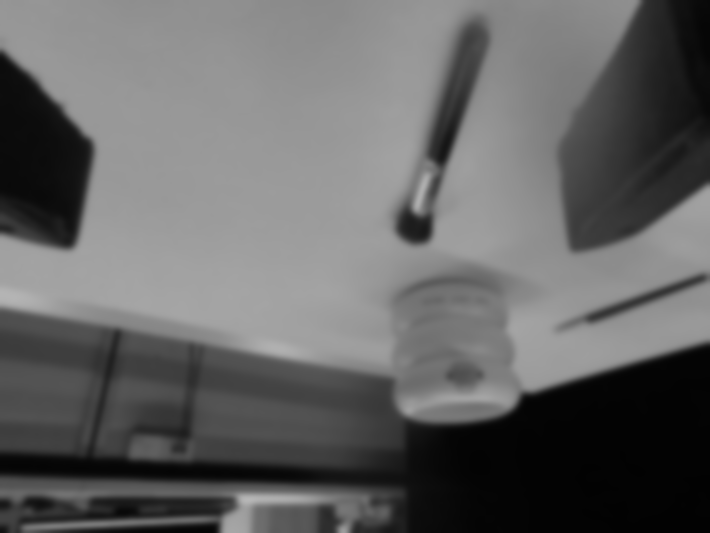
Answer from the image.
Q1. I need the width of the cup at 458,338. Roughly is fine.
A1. Approx. 9 cm.

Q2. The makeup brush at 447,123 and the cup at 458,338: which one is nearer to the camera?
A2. The makeup brush.

